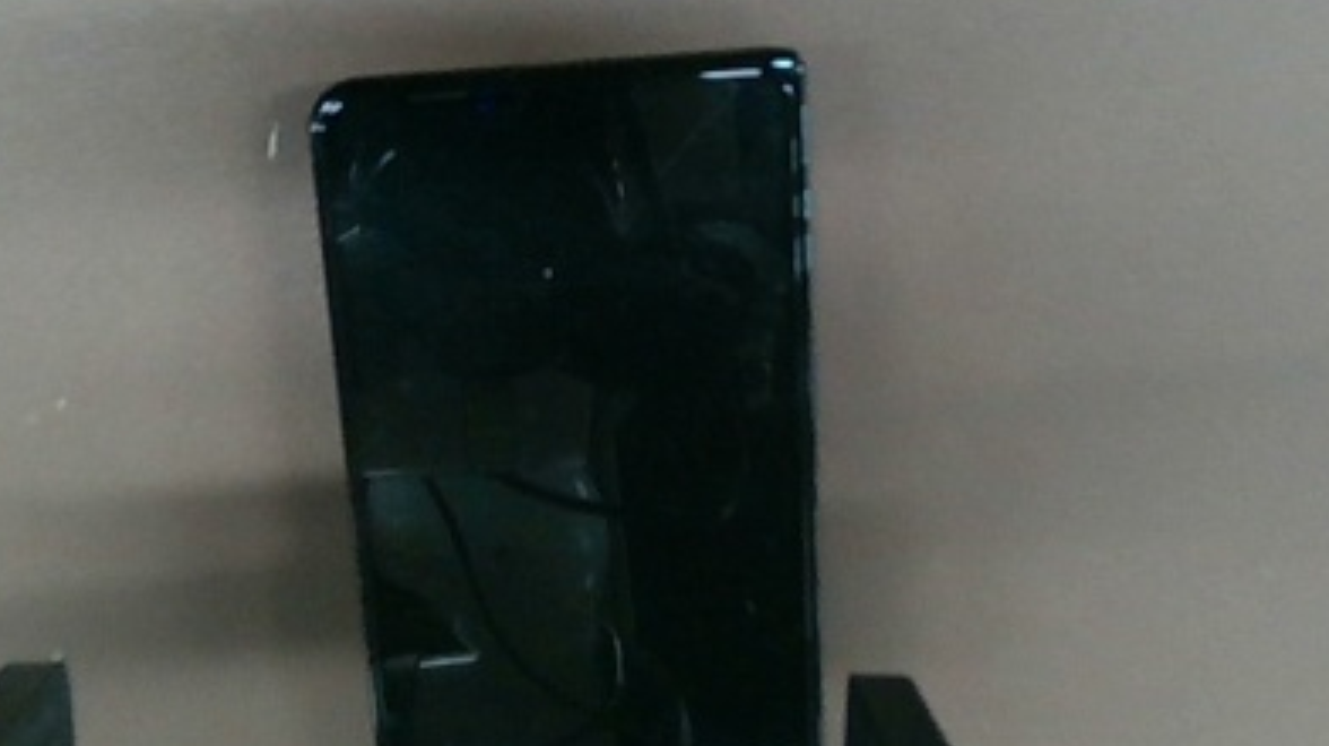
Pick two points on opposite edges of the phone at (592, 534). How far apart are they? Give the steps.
Physical span ≈ 6.8 cm
Opposite edges: (356, 552), (812, 518)
Span in the image = √((812 − 356)² + (552 − 518)²) = 457 px
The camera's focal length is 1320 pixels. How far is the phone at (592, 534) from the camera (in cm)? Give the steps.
Distance = focal length × physical span / span in the image = 1320 × 6.8 / 457 = 19.6 cm
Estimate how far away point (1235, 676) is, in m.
0.220
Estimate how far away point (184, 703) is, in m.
0.210
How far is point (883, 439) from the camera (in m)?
0.207
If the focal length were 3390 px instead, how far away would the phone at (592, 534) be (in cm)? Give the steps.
Distance = focal length × physical span / span in the image = 3390 × 6.8 / 457 = 50.4 cm
